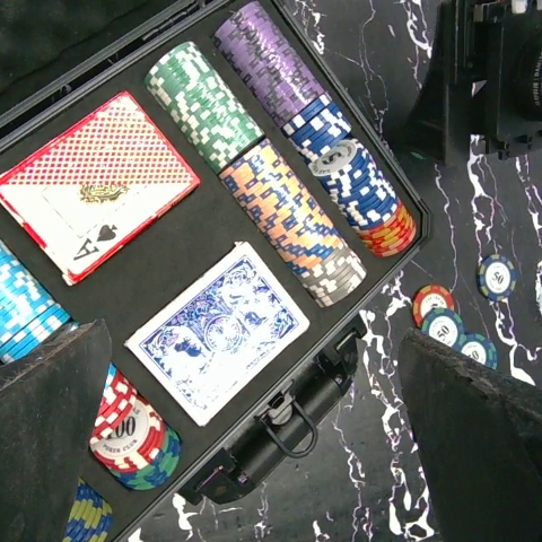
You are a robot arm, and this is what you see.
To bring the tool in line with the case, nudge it left.
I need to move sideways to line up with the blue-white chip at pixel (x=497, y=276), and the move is 20.8 centimetres to the right.
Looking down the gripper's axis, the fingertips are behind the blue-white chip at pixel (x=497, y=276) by 18.5 centimetres.
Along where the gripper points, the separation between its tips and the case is 11.5 centimetres.
